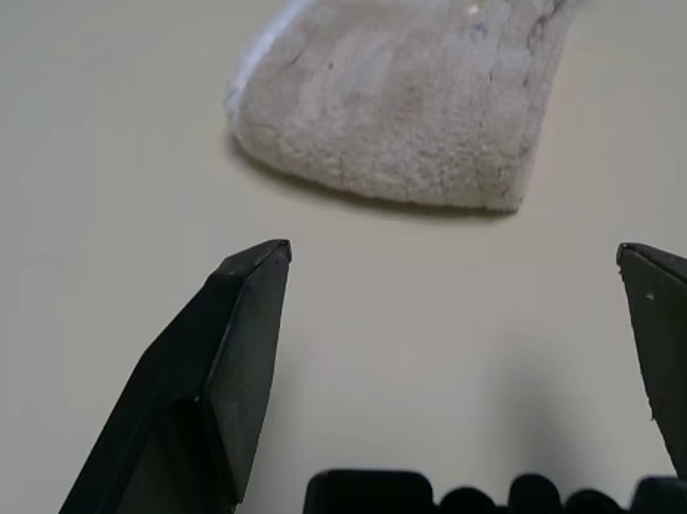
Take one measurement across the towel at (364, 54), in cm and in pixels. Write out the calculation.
Real size ≈ 12.5 cm
Edge pixels: (254, 44), (553, 73)
Size in the image = √((553 − 254)² + (73 − 44)²) = 300 px
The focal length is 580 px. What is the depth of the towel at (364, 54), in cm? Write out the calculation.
Distance from the camera = focal length × real size ÷ size in the image = 580 × 12.5 ÷ 300 = 24.2 cm
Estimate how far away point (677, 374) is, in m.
0.096
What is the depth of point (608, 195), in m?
0.230
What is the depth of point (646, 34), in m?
0.305
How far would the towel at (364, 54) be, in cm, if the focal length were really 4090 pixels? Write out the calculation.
Distance from the camera = focal length × real size ÷ size in the image = 4090 × 12.5 ÷ 300 = 170.4 cm
